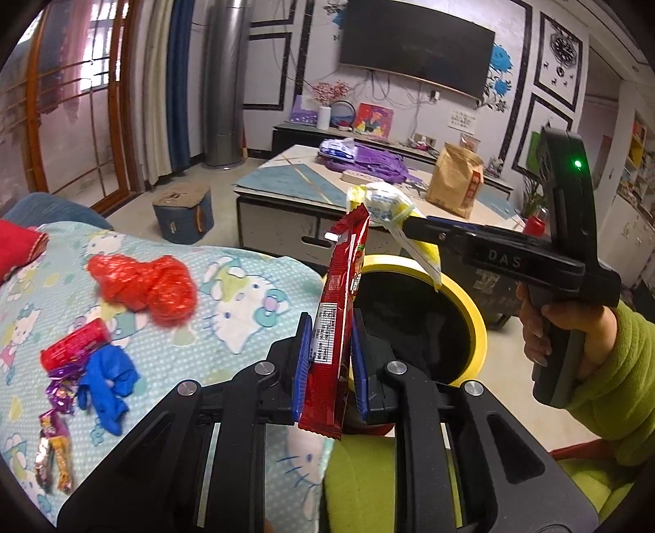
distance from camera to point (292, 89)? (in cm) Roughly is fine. Point (292, 89) sits about 188 cm away.
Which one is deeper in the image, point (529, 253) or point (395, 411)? The more distant is point (529, 253).
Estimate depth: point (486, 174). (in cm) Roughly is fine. Point (486, 174) sits about 168 cm away.
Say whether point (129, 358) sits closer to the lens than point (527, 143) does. yes
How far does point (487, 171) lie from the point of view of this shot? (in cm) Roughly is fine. About 174 cm.
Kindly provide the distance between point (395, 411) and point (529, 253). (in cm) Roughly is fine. The distance is about 11 cm.
